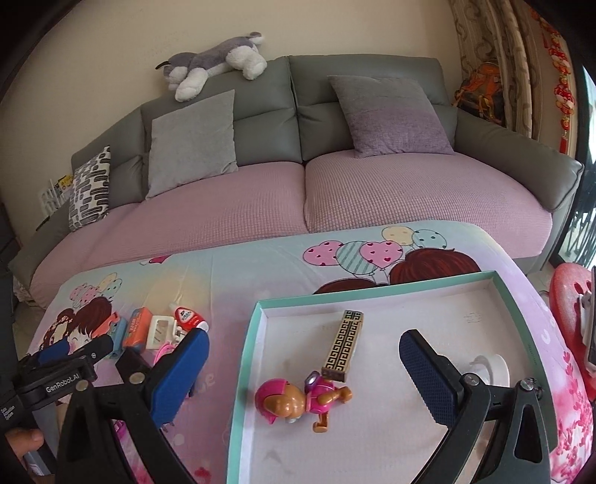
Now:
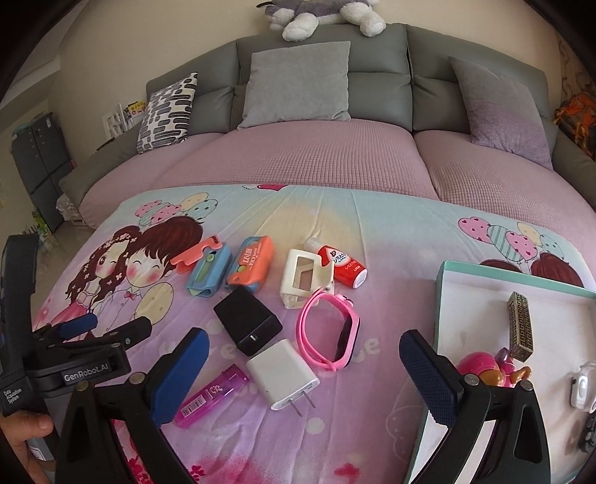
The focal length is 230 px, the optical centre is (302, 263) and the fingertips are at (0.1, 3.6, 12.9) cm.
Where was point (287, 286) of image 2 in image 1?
[149, 344]
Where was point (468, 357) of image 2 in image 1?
[261, 386]
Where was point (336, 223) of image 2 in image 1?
[194, 284]
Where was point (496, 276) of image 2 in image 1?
[323, 301]
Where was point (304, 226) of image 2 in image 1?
[172, 292]
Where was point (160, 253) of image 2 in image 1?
[87, 329]
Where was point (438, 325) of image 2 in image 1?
[251, 360]
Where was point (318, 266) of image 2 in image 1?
[171, 325]
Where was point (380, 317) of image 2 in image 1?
[216, 356]
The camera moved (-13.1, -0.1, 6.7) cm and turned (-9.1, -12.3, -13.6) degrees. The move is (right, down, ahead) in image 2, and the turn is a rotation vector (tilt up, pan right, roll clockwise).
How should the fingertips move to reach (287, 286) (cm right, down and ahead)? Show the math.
Match in image 1: (149, 344)
Lens distortion: too large to triangulate
Depth by eye ≈ 19.7 cm
Right of the camera = (x - centre x) · depth / focal length = (287 - 302) · 19.7 / 230 = -1.3 cm
Down from the camera = (y - centre y) · depth / focal length = (286 - 263) · 19.7 / 230 = 2.0 cm
Offset = (right, down, depth) - fingertips = (-1.3, 2.0, 19.7) - (0.1, 3.6, 12.9) = (-1.4, -1.6, 6.8) cm
Between the fingers? no
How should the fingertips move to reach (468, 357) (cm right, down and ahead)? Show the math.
Match in image 1: (261, 386)
Lens distortion: too large to triangulate
Depth by eye ≈ 12.2 cm
Right of the camera ≈ 11.8 cm
Down from the camera ≈ 6.8 cm
Offset = (right, down, depth) - fingertips = (11.8, 6.8, 12.2) - (0.1, 3.6, 12.9) = (11.7, 3.2, -0.7) cm
Between the fingers? no
